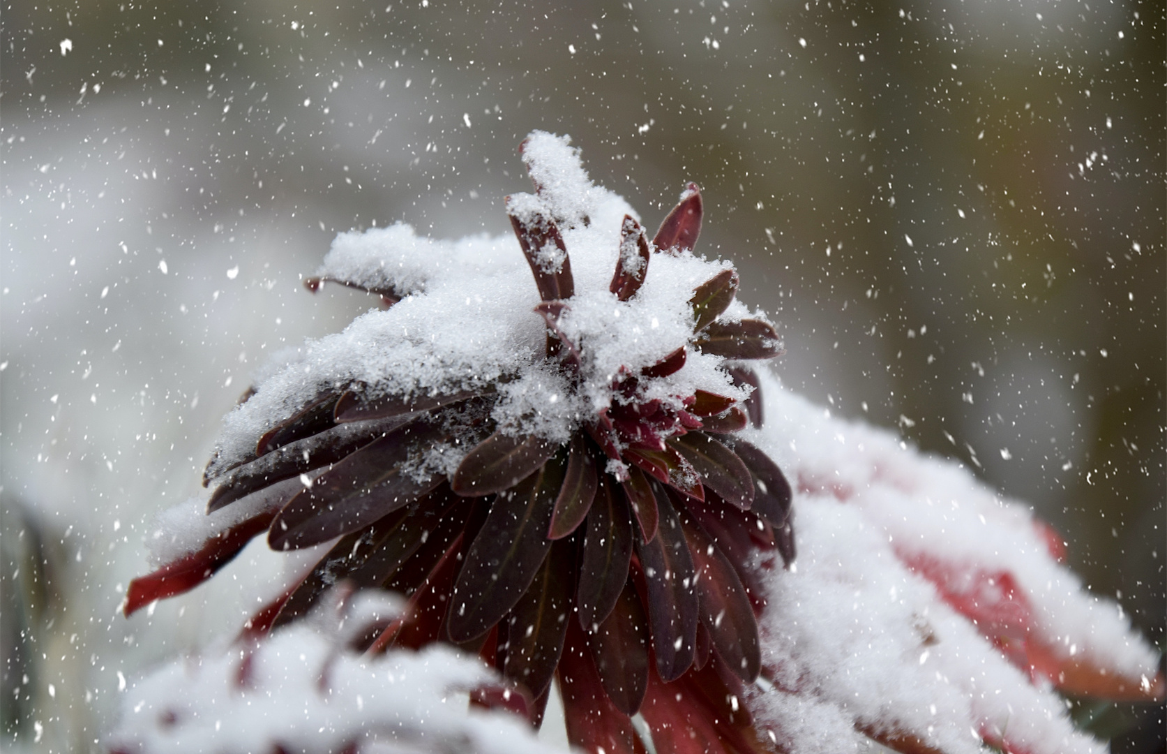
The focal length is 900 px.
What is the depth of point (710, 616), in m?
0.153
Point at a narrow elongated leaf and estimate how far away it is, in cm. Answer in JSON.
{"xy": [296, 460], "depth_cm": 14.7}
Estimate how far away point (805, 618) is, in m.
0.172
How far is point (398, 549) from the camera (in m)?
0.145
